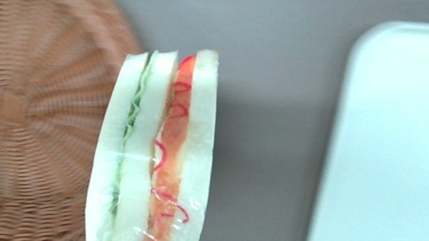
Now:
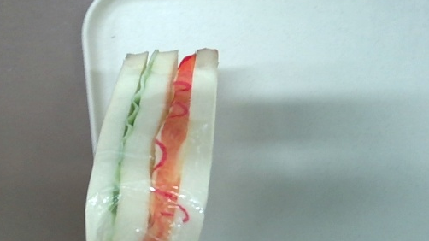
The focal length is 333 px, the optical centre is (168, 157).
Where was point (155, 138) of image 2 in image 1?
moved
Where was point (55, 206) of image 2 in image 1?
[272, 181]
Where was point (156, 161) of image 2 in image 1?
moved
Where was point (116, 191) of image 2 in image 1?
moved
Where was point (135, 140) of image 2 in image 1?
moved
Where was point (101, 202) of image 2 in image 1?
moved
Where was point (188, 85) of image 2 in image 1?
moved
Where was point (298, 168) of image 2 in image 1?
out of view
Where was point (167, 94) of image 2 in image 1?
moved
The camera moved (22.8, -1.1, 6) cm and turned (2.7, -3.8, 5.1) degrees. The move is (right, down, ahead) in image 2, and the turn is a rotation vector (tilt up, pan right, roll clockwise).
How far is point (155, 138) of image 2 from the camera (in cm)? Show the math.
Match in image 1: it moved, so can't triangulate
Depth by eye ≈ 13.6 cm
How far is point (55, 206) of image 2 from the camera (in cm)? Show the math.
Match in image 1: (272, 181)
Lens distortion: small
Without the rotation = (272, 181) rotated by (-2.7, 3.8, -5.1) degrees = (300, 187)
Shift in x = 300 − 55 = 245 px
Pixels from centre = 300 − 168 = 132 px
Depth = (focal length × move right − pixels from centre × move ahead) ÷ shift = (333 × 22.8 − 132 × 6) ÷ 245 = (7592.4 − 792) ÷ 245 = 6800.4 ÷ 245 = 27.8 cm
